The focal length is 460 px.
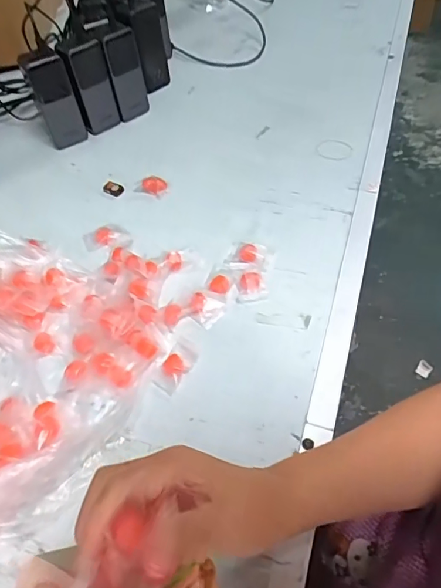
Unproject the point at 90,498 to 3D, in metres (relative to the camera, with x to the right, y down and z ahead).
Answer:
(-0.071, 0.111, 0.251)

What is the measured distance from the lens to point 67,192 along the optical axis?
657 millimetres

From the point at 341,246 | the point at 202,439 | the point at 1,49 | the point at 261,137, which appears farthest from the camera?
the point at 1,49

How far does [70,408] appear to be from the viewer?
419 mm

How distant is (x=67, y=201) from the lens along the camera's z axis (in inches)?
25.42

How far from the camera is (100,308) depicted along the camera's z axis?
46.5cm

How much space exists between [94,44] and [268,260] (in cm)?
41.4

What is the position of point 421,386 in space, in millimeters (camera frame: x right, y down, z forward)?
(483, 221, 1105)

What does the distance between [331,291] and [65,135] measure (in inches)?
19.34

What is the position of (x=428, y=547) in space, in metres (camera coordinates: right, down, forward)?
(0.159, 0.194, 0.353)

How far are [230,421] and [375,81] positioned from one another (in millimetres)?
797

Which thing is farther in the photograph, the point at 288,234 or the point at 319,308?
the point at 288,234

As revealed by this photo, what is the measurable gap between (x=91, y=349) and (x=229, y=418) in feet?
0.514

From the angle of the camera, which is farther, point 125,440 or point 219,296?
point 219,296

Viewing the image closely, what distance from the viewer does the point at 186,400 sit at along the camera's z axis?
424 mm

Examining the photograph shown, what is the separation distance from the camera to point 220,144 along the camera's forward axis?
28.01 inches

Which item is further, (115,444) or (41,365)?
(41,365)

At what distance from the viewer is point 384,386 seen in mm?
1115

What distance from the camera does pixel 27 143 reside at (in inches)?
29.32

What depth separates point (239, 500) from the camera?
0.259m

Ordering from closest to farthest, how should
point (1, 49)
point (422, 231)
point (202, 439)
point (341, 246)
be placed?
point (202, 439) → point (341, 246) → point (1, 49) → point (422, 231)

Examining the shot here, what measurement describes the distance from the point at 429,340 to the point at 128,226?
92.5cm

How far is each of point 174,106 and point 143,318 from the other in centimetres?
47.2
